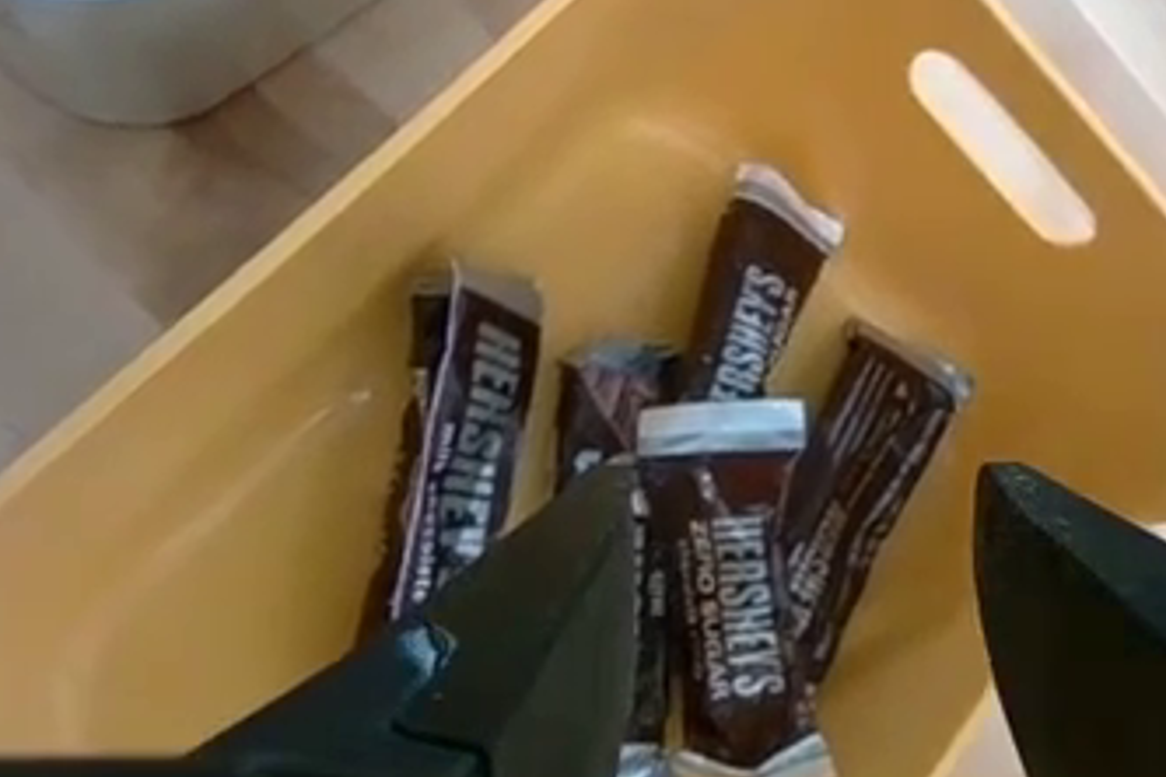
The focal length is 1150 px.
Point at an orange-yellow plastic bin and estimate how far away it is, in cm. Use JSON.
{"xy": [127, 596], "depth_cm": 19.7}
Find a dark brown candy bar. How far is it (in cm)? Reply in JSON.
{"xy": [775, 246], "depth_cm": 24.2}
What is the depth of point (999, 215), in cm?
22.3
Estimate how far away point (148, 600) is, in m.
0.199
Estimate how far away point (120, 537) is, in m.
0.189
